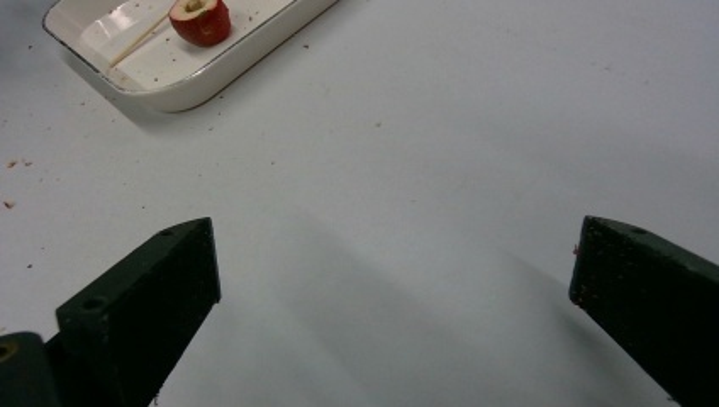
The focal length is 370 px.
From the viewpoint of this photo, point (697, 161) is 0.121 meters away.
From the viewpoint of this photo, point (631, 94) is 0.140 meters away.
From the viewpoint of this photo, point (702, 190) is 0.115 meters away.
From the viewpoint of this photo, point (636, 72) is 0.146 meters away.
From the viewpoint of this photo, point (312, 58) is 0.185 meters away.
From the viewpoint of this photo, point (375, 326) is 0.110 meters away.
